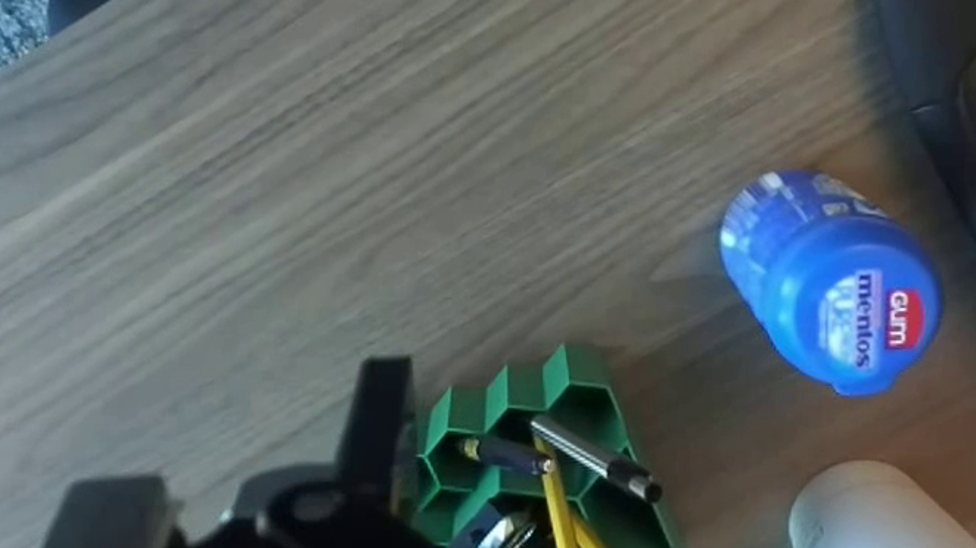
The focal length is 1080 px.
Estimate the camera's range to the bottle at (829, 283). Close to 337 millimeters.
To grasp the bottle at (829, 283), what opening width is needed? About 54 millimeters, judging by the image.
